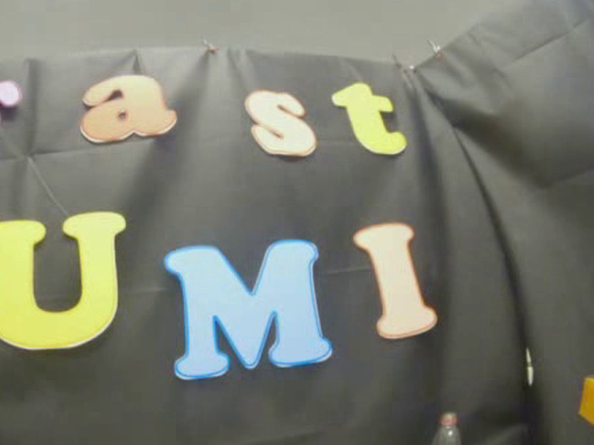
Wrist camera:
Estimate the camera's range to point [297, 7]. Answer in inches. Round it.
94
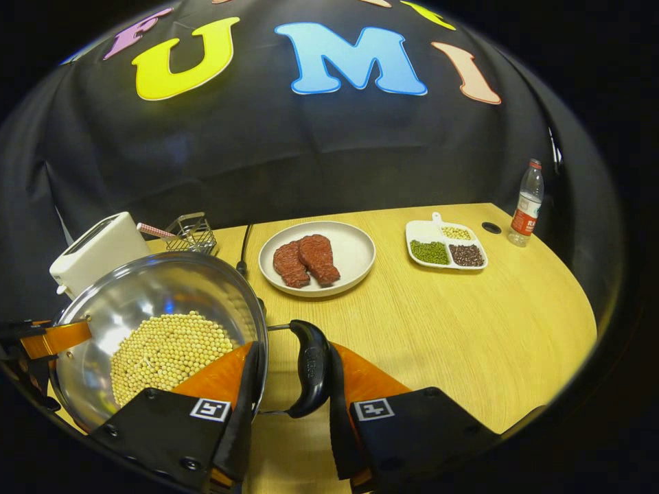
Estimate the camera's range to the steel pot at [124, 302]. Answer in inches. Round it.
7
